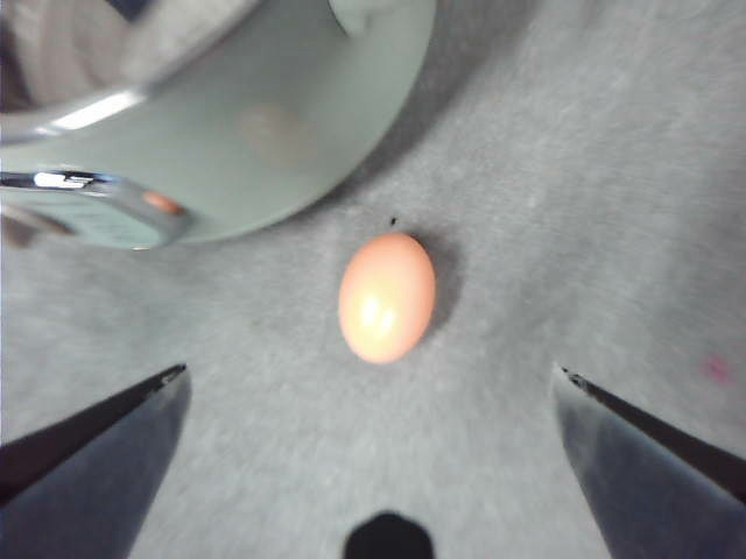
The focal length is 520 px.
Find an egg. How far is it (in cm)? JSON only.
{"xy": [387, 290], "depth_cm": 22.3}
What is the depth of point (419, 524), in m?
0.239
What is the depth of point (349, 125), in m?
0.221
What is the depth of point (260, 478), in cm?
25.9
